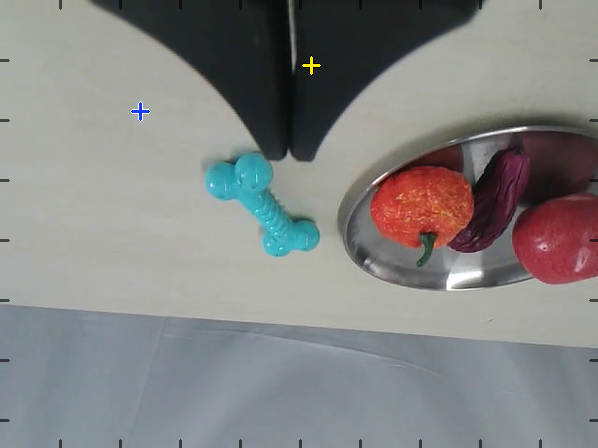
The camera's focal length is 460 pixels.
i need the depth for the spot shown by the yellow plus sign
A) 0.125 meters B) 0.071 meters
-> B) 0.071 meters
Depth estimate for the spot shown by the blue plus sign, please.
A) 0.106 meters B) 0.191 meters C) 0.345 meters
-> C) 0.345 meters
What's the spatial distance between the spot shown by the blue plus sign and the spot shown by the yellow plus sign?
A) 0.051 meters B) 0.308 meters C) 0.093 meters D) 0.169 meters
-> B) 0.308 meters
